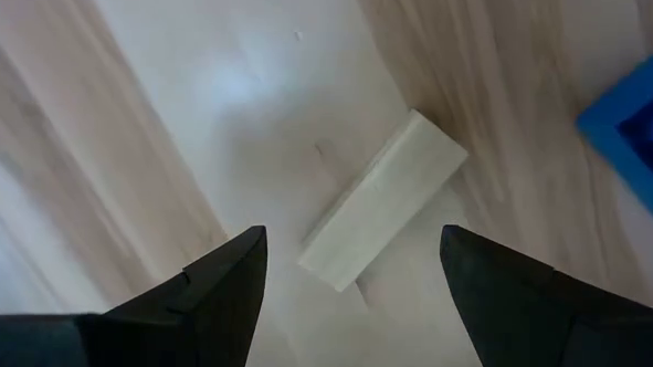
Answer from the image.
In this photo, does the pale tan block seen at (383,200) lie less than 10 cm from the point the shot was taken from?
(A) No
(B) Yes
A

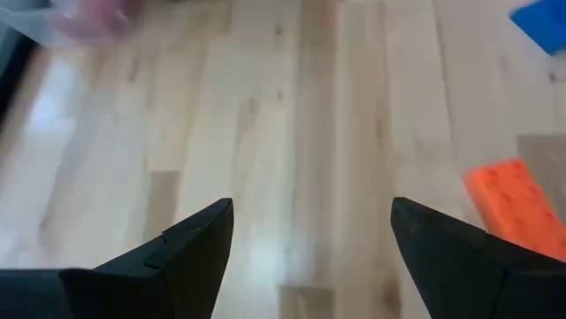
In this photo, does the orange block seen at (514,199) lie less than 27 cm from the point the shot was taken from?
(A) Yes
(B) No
A

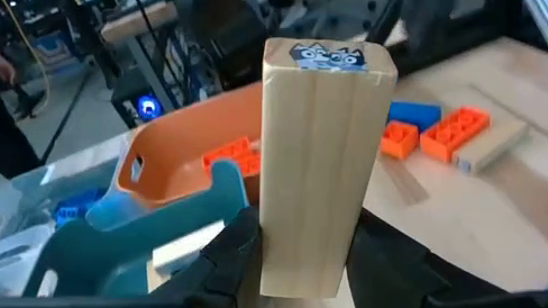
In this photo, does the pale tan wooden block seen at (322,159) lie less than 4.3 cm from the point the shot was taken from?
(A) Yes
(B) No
B

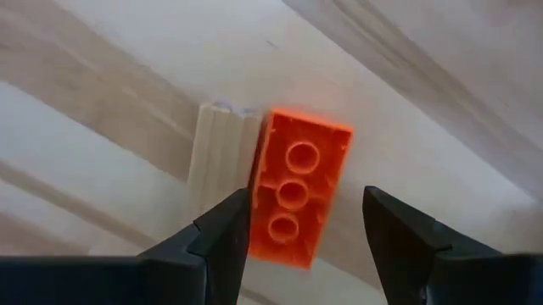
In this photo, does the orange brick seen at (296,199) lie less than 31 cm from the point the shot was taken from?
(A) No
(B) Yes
B

